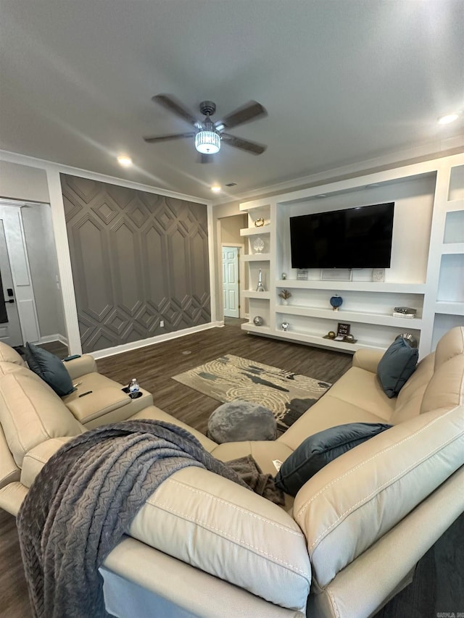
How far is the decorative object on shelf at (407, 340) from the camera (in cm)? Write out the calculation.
Endpoints: (395, 337), (418, 344)
Physical span ≈ 31.6 cm
Span in pixels = √((418 − 395)² + (344 − 337)²) = 24 px
Focal length ≈ 260 px
Distance from the camera = focal length × physical span / span in pixels = 260 × 31.6 / 24 = 342.3 cm
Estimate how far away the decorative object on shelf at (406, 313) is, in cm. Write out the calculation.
Endpoints: (393, 311), (416, 313)
Physical span ≈ 32.7 cm
Span in pixels = √((416 − 393)² + (313 − 311)²) = 23 px
Distance from the camera = focal length × physical span / span in pixels = 260 × 32.7 / 23 = 369.7 cm
